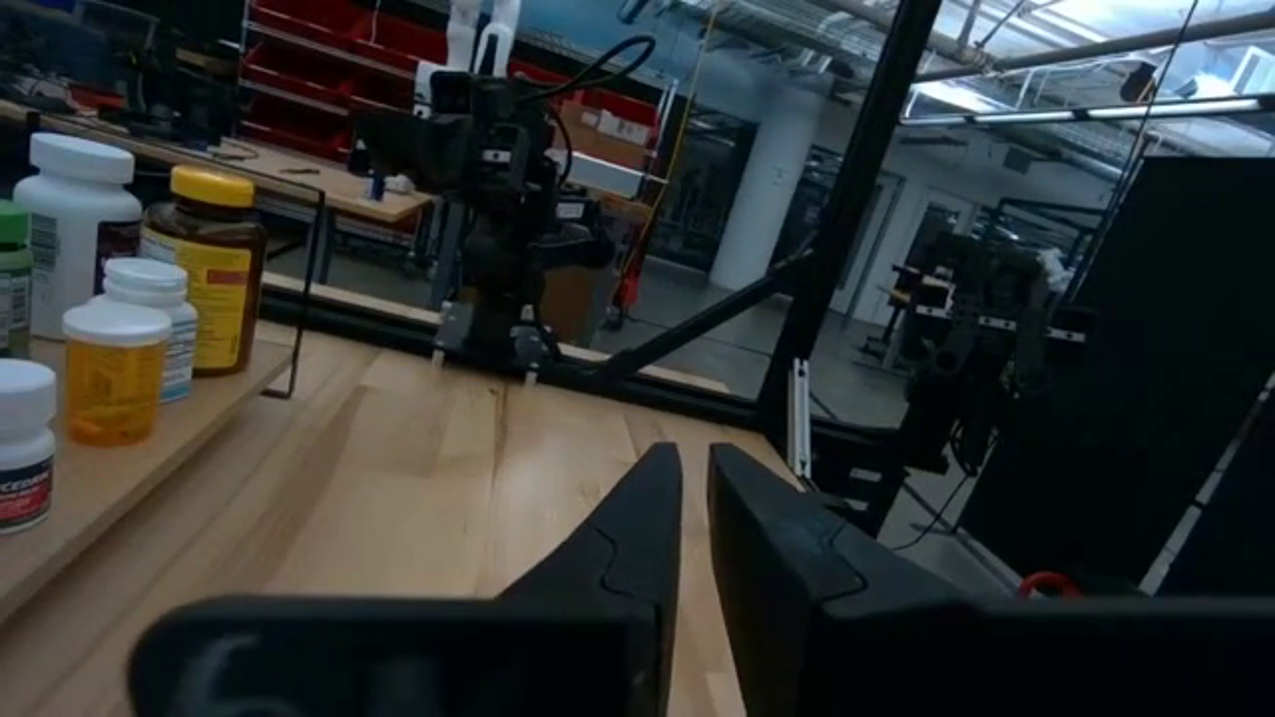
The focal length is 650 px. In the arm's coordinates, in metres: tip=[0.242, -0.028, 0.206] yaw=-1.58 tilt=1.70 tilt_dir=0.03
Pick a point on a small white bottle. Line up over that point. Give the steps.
Small white bottle: pixel (144, 281)
Going straight down, the gripper lands: below the picture
Offset right in the picture ≈ -0.287 m
Offset up in the picture ≈ 0.265 m
Picture right, in the arm's axes = (cos(yaw), sin(yaw)) = (cos(-1.58), sin(-1.58)) = (-0.009, -1.000)
Picture up, in the arm's axes = (-sin(yaw), cos(yaw)) = (1.000, -0.009)
Move = offset right * picture right + offset up * picture up = -0.287 * (-0.009, -1.000) + 0.265 * (1.000, -0.009) = (0.268, 0.285) m
New position = tip + move = (0.242, -0.028) + (0.268, 0.285) = (0.510, 0.257) m
Length of the move = sqrt(0.268^2 + 0.285^2) = 0.391 m
Lined up before the move (within 0.02 m)? 0.391 >= 0.02, so no
